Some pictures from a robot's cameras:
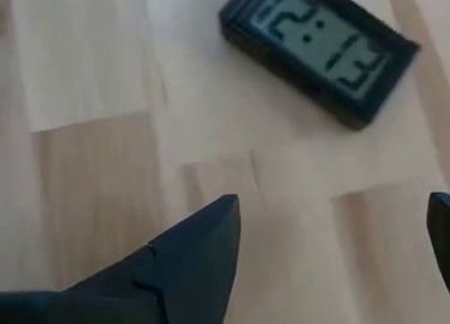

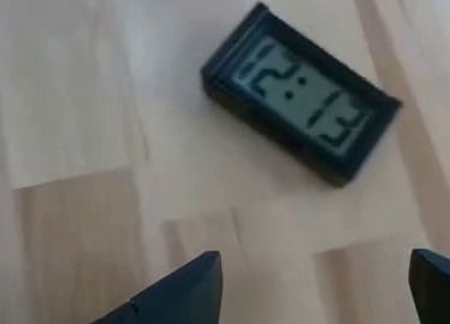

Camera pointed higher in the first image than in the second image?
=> no
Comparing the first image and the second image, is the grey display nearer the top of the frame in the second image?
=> no
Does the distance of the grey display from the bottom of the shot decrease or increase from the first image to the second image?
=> decrease
